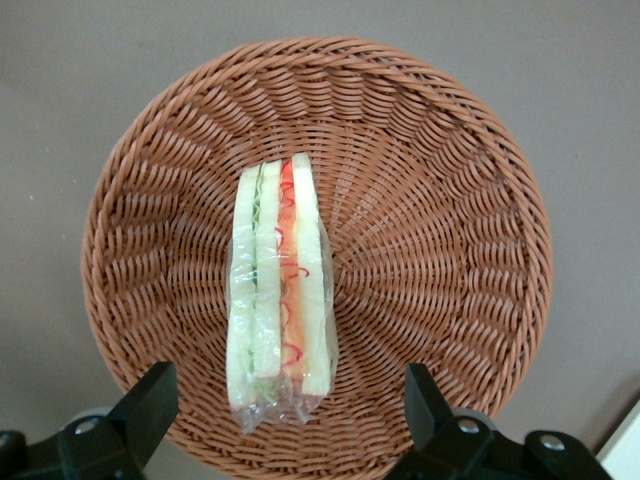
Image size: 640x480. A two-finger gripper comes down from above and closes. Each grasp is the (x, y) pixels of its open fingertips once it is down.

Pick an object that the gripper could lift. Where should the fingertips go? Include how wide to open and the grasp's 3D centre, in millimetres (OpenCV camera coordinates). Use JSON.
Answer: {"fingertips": [[194, 323], [364, 295]], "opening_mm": 90, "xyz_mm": [-23, 33, 200]}

